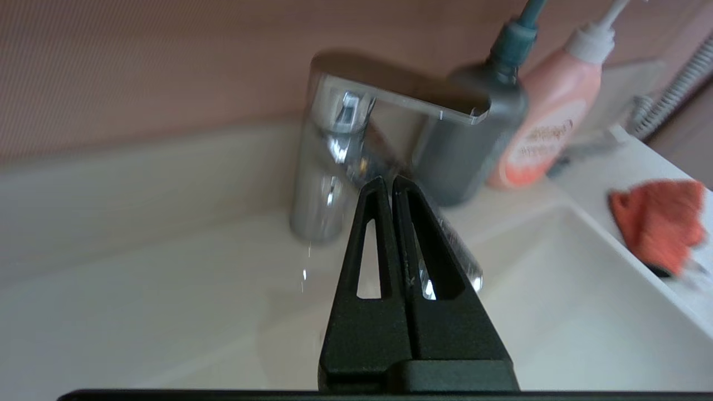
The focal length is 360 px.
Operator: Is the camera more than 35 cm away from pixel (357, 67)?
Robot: No.
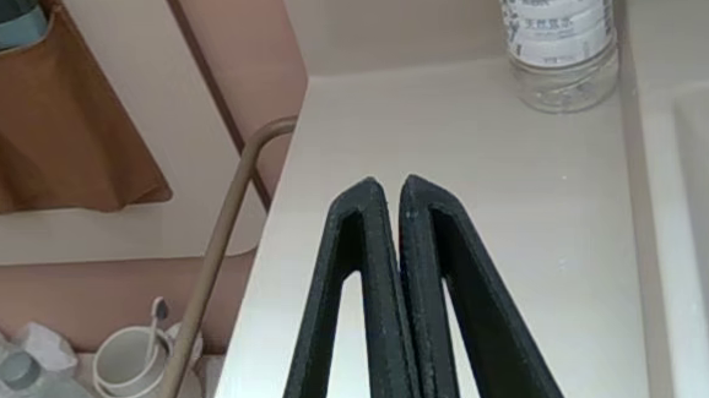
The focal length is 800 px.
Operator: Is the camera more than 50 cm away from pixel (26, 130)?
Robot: Yes.
